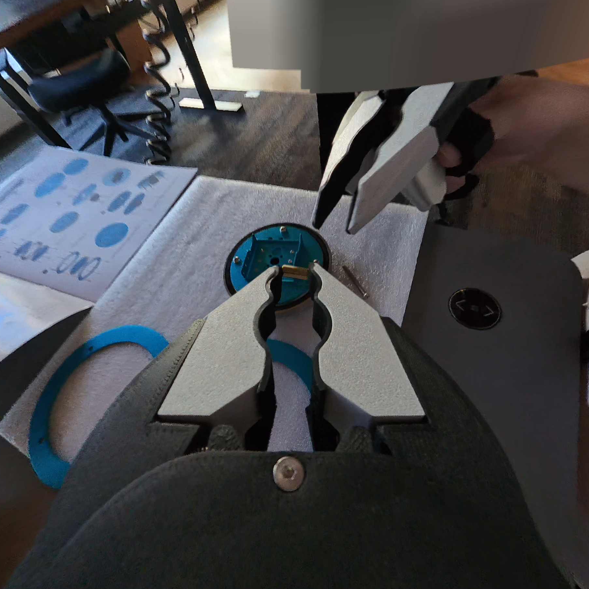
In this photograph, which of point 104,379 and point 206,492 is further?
point 104,379

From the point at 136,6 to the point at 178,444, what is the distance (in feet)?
5.701

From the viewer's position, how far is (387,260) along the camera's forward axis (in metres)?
0.227

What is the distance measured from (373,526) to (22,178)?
1.925 feet

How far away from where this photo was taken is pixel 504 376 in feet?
0.564

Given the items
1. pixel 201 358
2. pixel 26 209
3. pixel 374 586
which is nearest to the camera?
pixel 374 586

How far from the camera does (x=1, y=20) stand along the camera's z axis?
849mm

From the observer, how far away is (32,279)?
0.958ft

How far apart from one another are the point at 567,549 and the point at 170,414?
202 mm

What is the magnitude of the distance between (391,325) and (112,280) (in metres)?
0.292

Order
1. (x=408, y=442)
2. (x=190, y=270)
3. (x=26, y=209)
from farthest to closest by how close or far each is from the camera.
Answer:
(x=26, y=209), (x=190, y=270), (x=408, y=442)

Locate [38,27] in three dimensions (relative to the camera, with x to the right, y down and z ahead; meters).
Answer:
(-0.826, -0.859, 0.839)

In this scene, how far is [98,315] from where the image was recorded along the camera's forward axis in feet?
0.828

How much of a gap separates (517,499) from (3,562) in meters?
0.289

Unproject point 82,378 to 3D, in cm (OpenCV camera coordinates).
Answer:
(-17.8, 7.0, 22.2)

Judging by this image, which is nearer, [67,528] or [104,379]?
[67,528]

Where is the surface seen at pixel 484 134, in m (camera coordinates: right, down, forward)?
(0.105, -0.089, 0.143)

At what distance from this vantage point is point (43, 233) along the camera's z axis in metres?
0.328

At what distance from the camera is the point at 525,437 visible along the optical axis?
0.506 ft

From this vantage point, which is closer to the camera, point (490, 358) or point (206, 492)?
point (206, 492)

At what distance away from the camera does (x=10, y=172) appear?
1.963 meters

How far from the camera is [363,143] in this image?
0.175 m

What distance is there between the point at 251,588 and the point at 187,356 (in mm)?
55
